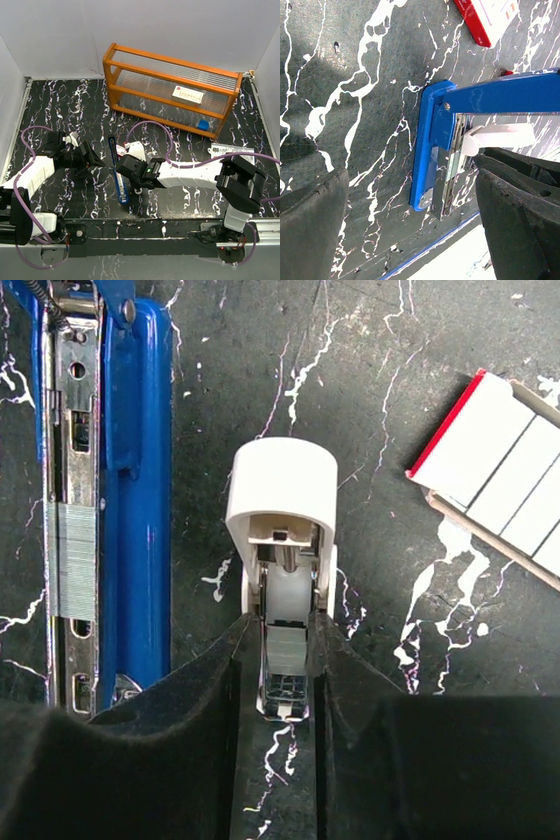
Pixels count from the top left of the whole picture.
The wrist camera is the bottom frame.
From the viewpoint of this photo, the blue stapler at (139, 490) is 0.159 m away.
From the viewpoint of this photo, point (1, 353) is 0.161 m away.
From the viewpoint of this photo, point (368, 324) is 0.147 m away.
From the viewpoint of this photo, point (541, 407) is 0.142 m away.
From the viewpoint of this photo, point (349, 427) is 0.156 m away.
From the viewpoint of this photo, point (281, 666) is 0.156 m away.
